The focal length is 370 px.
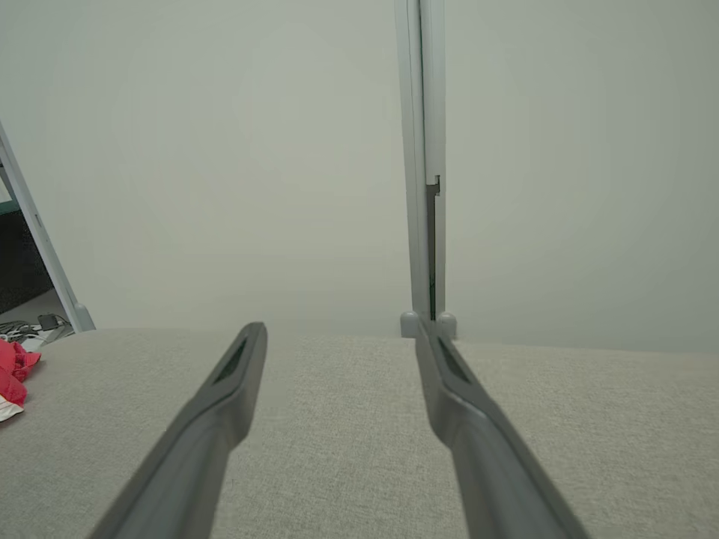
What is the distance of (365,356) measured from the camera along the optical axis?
0.394m

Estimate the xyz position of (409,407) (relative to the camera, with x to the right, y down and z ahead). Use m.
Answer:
(0.041, 0.115, 0.309)

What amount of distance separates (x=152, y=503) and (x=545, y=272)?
0.692 metres

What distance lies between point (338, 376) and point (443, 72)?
0.485 metres

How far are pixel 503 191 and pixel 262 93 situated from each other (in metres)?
0.451

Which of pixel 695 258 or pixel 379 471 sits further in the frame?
pixel 695 258

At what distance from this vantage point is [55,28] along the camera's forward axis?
68.5cm

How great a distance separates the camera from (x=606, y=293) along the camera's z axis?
2.094 feet

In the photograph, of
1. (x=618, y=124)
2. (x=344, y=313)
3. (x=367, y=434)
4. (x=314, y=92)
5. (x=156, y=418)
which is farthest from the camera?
(x=344, y=313)

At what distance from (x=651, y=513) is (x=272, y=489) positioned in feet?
0.738

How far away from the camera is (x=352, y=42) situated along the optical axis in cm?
58.4

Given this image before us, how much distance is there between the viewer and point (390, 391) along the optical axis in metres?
0.331

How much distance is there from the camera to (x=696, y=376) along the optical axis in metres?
0.328

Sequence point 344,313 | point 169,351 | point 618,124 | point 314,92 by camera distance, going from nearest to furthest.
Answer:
point 169,351 → point 618,124 → point 314,92 → point 344,313

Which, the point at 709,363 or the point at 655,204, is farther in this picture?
the point at 655,204

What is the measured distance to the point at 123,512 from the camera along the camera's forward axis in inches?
2.03

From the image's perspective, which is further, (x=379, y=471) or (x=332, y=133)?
(x=332, y=133)

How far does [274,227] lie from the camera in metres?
0.746

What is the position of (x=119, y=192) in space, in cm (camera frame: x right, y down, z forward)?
(-55.1, -17.9, 80.4)

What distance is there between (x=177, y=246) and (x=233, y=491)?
0.705 meters

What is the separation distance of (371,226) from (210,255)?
0.382m

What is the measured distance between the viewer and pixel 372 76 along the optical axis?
0.597 metres

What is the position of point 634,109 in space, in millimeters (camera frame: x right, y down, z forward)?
(386, -225, 530)
